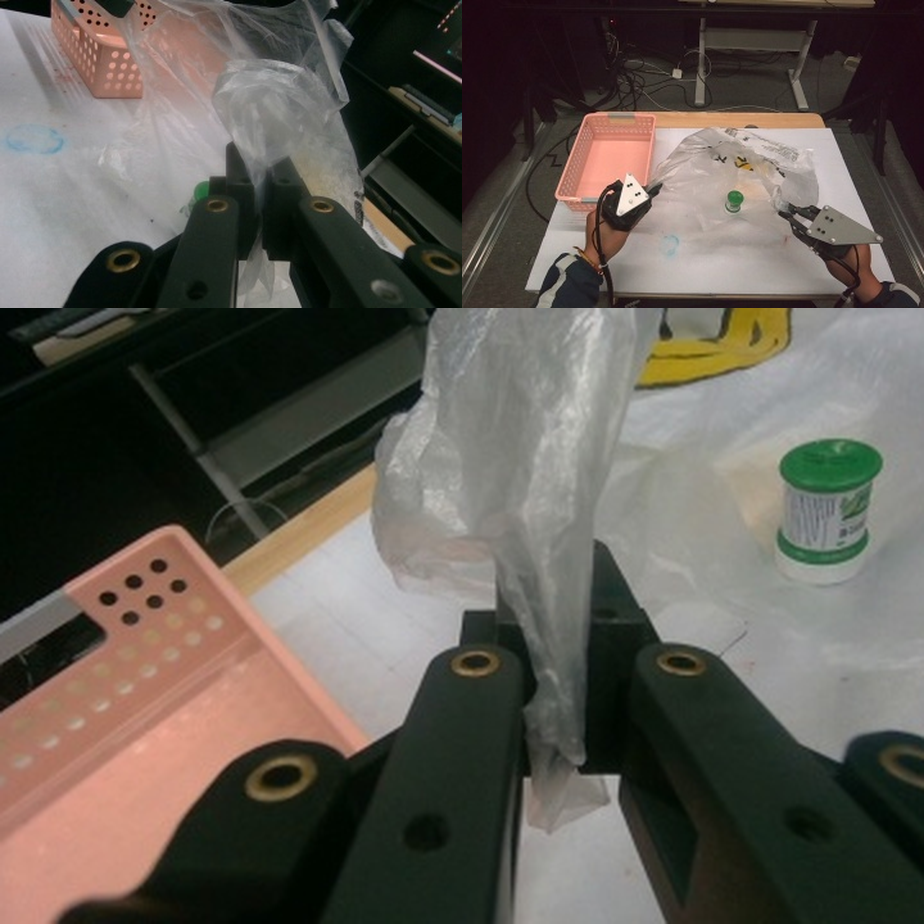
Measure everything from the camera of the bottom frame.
What size is the bottle at (827, 499) along its longest edge? I'd guess 0.064 metres.
Depth of the bottle at (827, 499) from the viewer? Estimated at 0.239 metres.
